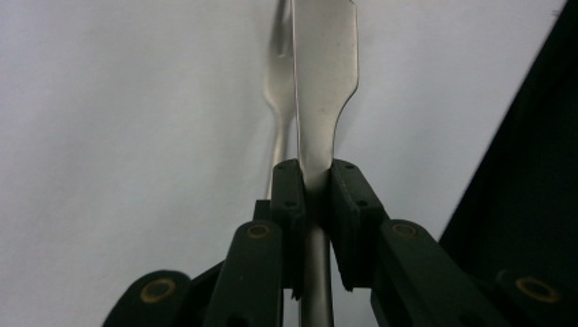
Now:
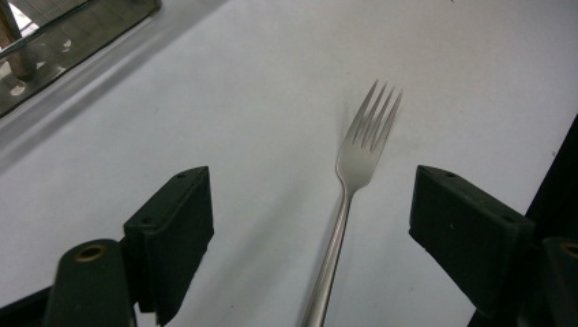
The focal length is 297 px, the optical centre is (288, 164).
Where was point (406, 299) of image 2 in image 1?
hidden
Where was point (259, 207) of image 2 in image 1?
[173, 163]
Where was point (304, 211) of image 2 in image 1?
[231, 157]
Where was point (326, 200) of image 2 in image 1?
[256, 137]
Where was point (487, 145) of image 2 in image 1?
[465, 17]
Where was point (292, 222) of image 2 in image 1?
[218, 173]
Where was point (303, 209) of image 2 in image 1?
[228, 153]
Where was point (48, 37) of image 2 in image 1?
out of view
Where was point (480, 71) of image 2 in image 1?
out of view
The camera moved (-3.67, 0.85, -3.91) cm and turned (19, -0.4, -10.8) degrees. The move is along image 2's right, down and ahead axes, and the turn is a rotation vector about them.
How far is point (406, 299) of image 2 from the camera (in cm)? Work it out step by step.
Same point in image 1: hidden, so can't triangulate
Depth ≈ 15.9 cm
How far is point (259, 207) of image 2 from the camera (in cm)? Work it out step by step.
Same point in image 1: (173, 163)
Lens distortion: small
Without the rotation = (173, 163) rotated by (-19, 0.4, 10.8) degrees = (163, 241)
Shift in x = 163 − 259 = -96 px
Pixels from centre = 163 − 288 = -125 px
Depth = (focal length × move right − pixels from centre × move ahead) ÷ shift = (297 × (-3.67) − (-125) × (-3.91)) ÷ (-96) = (-1089.99 − 488.75) ÷ (-96) = -1578.74 ÷ (-96) = 16.4 cm
